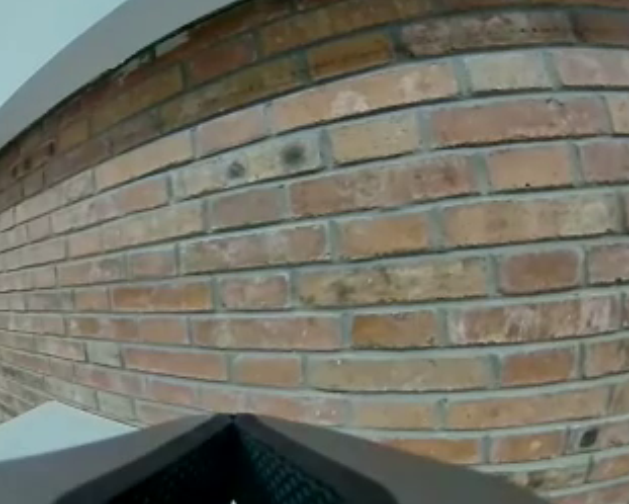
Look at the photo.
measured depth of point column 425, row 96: 13.8 inches
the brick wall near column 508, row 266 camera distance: 13.5 inches
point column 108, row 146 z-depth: 18.0 inches
